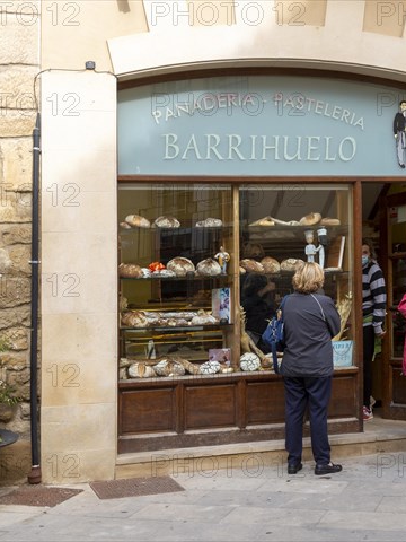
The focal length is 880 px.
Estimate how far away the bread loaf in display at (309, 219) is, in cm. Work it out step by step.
Endpoints: (299, 220), (322, 219)
Real span ≈ 21.6 cm
Apparent span = √((322 − 299)² + (220 − 219)²) = 23 px
Depth = focal length × real span ÷ apparent span = 880 × 21.6 ÷ 23 = 826.4 cm
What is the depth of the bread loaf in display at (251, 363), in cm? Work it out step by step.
Endpoints: (239, 362), (260, 362)
Real span ≈ 19.3 cm
Apparent span = 260 − 239 = 21 px
Depth = focal length × real span ÷ apparent span = 880 × 19.3 ÷ 21 = 808.8 cm
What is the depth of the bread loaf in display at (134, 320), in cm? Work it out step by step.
Endpoints: (121, 319), (147, 319)
Real span ≈ 23.1 cm
Apparent span = 147 − 121 = 26 px
Depth = focal length × real span ÷ apparent span = 880 × 23.1 ÷ 26 = 781.8 cm
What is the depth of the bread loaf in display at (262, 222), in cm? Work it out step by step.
Endpoints: (251, 223), (275, 223)
Real span ≈ 22.1 cm
Apparent span = 275 − 251 = 24 px
Depth = focal length × real span ÷ apparent span = 880 × 22.1 ÷ 24 = 810.3 cm
